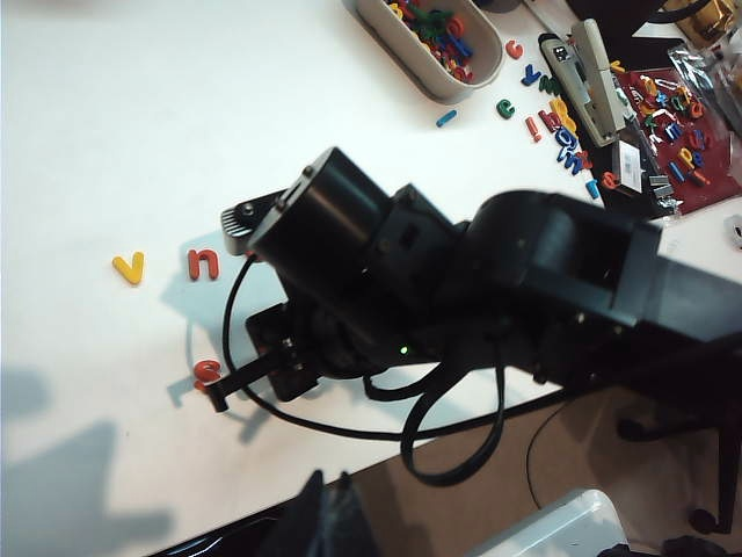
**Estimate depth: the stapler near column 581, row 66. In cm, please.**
Its depth is about 70.6 cm.

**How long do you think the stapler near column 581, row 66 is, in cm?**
About 14.9 cm, I think.

